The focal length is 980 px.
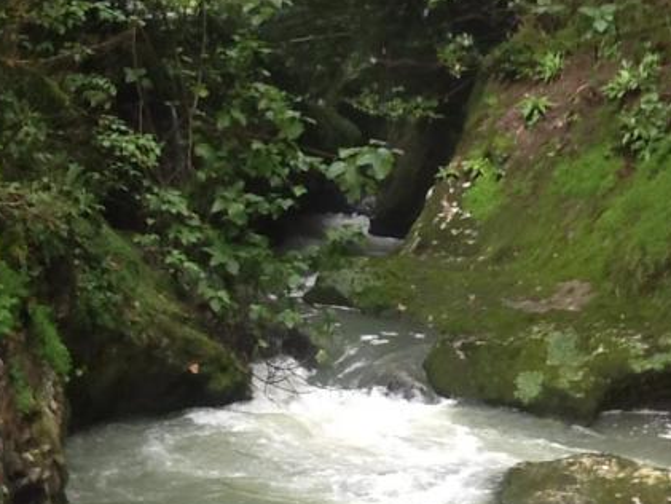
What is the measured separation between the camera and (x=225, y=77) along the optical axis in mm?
6171

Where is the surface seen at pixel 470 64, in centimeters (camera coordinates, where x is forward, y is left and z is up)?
(1236, -172, 237)

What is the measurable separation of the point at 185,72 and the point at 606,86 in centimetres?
520

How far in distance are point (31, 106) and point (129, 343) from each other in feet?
5.53

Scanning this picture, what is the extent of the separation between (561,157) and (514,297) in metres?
2.03

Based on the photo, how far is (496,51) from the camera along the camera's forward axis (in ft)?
39.0

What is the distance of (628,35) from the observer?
1013 cm

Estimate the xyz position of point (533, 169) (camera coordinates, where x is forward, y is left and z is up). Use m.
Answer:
(10.19, -2.06, 0.85)

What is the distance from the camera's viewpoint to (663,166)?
862cm

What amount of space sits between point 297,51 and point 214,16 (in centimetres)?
479

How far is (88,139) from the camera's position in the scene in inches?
243

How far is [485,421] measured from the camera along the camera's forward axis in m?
7.13

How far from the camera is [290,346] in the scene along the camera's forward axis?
28.1 feet

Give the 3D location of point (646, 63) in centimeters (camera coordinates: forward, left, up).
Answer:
(915, -292, 178)

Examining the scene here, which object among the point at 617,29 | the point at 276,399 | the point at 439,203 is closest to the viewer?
the point at 276,399

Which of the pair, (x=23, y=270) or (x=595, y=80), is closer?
(x=23, y=270)

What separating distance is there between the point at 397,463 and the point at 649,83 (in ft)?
15.0

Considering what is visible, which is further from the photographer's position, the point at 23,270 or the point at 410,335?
the point at 410,335

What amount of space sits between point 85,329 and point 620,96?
6.00 metres

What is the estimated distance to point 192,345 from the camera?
7.10 metres

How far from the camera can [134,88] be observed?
8.65 metres

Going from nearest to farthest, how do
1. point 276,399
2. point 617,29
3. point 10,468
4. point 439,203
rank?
point 10,468, point 276,399, point 617,29, point 439,203

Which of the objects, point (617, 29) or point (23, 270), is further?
point (617, 29)
